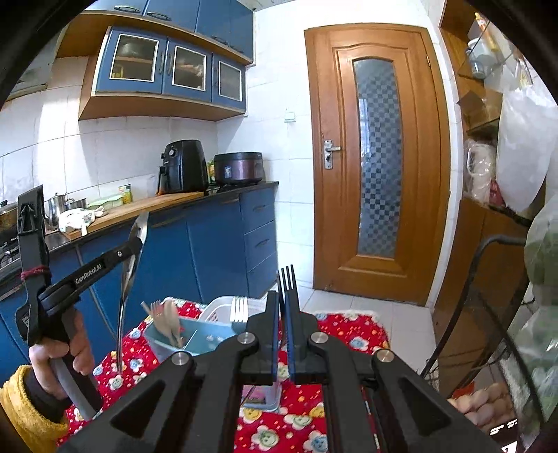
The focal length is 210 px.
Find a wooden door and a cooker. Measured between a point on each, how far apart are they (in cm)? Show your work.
Wooden door: pixel (377, 157), depth: about 109.6 cm
Cooker: pixel (239, 167), depth: about 119.8 cm
Gap across the image: about 81.3 cm
Depth gap = 119.8 - 109.6 = 10.2 cm
Straight-line distance = sqrt(gap across the image^2 + depth gap^2) = sqrt(81.3^2 + 10.2^2) = 81.9 cm
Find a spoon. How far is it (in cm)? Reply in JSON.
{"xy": [129, 268], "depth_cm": 20.5}
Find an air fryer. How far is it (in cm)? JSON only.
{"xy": [183, 167], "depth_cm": 94.2}
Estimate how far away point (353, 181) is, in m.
1.202
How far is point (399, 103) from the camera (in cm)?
90.8
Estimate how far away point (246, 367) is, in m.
0.067
